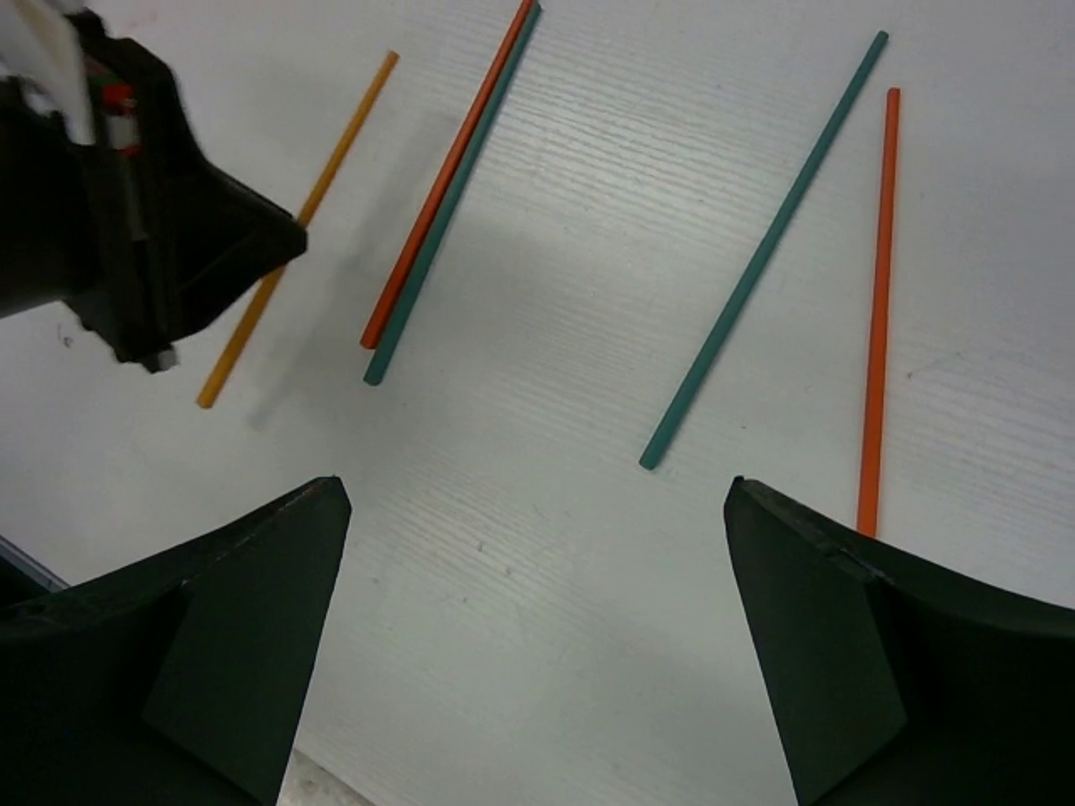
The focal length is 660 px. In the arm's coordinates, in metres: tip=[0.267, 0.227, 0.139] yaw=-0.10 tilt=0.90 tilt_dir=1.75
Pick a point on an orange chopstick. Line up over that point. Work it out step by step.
Orange chopstick: pixel (378, 319)
Spot straight below the gripper: (642, 448)
Error right in the image ≈ -0.125 m
Error up in the image ≈ 0.059 m
Image right, in the arm's axes = (cos(yaw), sin(yaw)) = (cos(-0.10), sin(-0.10)) = (0.995, -0.100)
Image up, in the arm's axes = (-sin(yaw), cos(yaw)) = (0.100, 0.995)
Move = error right × image right + error up × image up = -0.125 × (0.995, -0.100) + 0.059 × (0.100, 0.995) = (-0.118, 0.071) m
Target = tip + move = (0.267, 0.227) + (-0.118, 0.071) = (0.149, 0.298) m
Distance to move = √((-0.118)² + 0.071²) = 0.138 m
Lined up already (within 0.02 m)? 0.138 ≥ 0.02, so no
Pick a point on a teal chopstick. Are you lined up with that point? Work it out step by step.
Teal chopstick: pixel (674, 418)
Spot straight below the gripper: (642, 448)
Error right in the image ≈ 0.013 m
Error up in the image ≈ 0.012 m
Image right, in the arm's axes = (cos(yaw), sin(yaw)) = (cos(-0.10), sin(-0.10)) = (0.995, -0.100)
Image up, in the arm's axes = (-sin(yaw), cos(yaw)) = (0.100, 0.995)
Move = error right × image right + error up × image up = 0.013 × (0.995, -0.100) + 0.012 × (0.100, 0.995) = (0.014, 0.011) m
Target = tip + move = (0.267, 0.227) + (0.014, 0.011) = (0.281, 0.238) m
Distance to move = √(0.014² + 0.011²) = 0.018 m
Lined up (within 0.02 m)? 0.018 < 0.02, so yes
